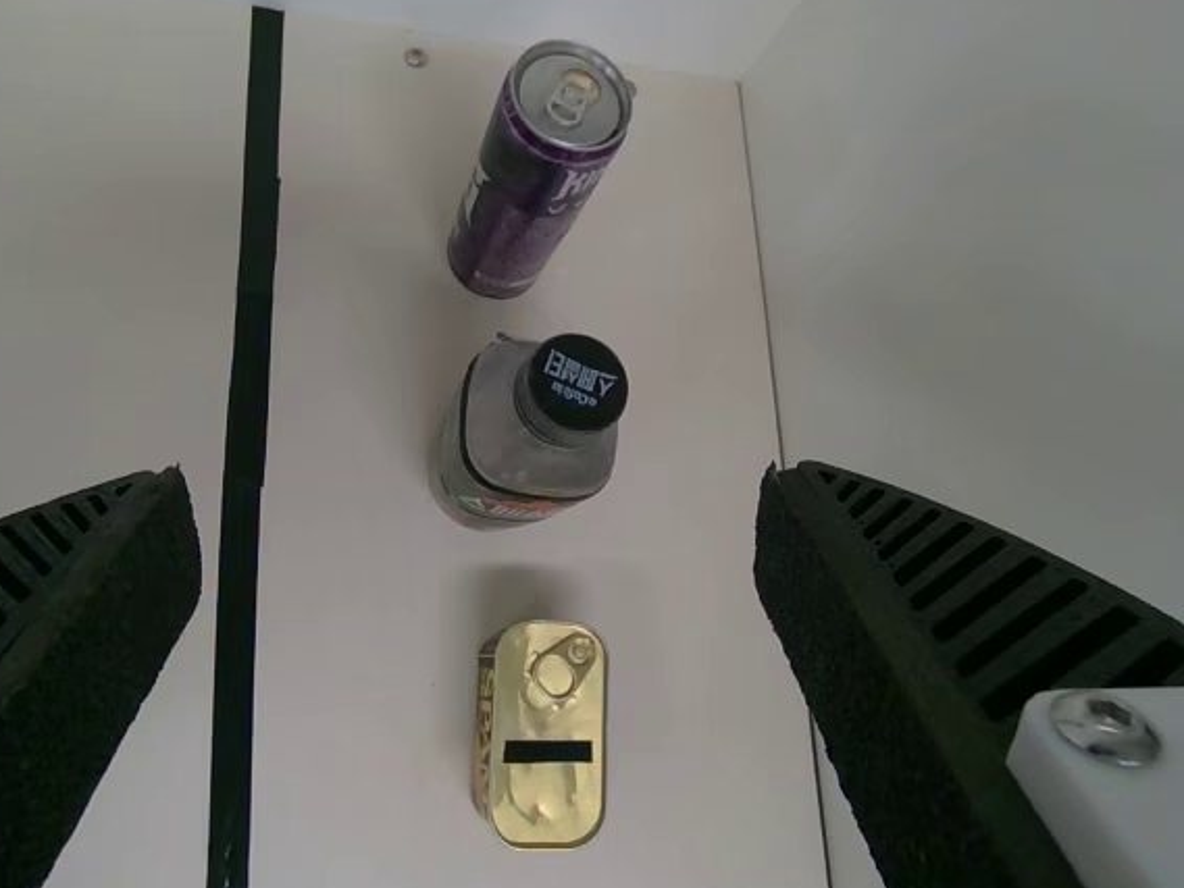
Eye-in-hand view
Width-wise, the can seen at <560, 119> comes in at 5.4 centimetres.
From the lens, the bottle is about 31.6 centimetres away.
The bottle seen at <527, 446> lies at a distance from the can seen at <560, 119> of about 14.0 centimetres.
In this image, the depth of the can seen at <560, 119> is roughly 34.3 centimetres.
